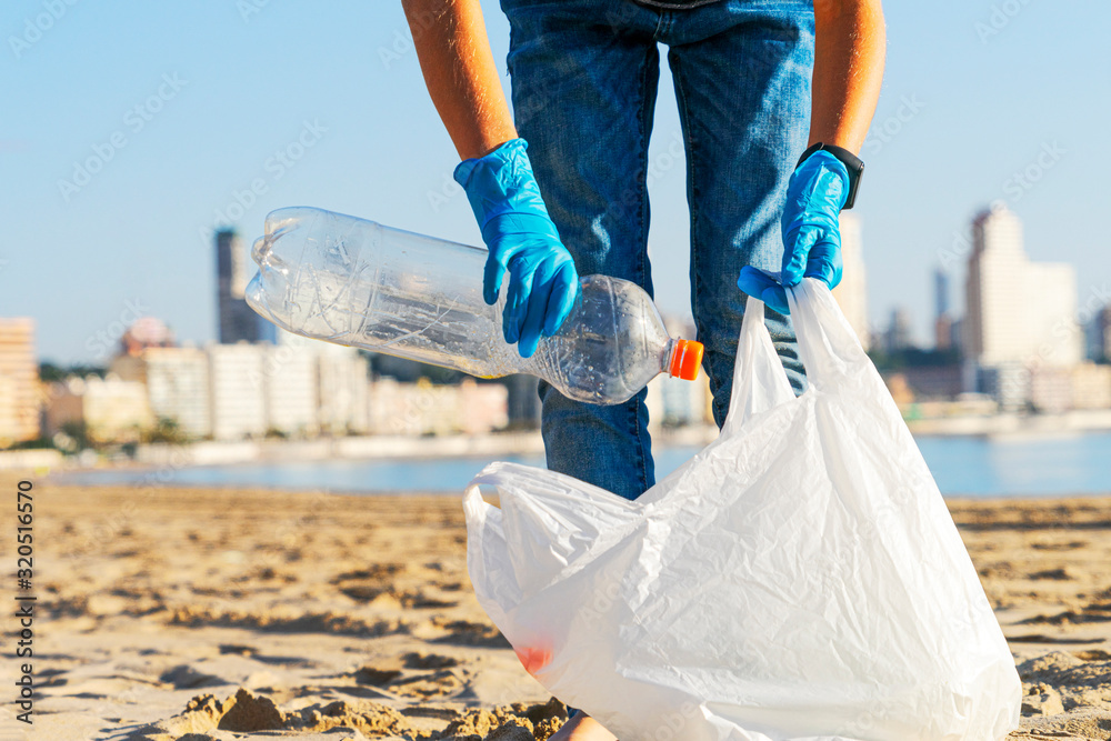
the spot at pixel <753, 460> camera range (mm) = 855
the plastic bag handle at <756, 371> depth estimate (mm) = 907
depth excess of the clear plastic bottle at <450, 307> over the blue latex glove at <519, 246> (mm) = 229
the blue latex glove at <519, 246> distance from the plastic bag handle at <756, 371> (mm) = 186
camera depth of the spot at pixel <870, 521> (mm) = 826
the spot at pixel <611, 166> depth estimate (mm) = 1022
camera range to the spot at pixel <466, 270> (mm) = 1154
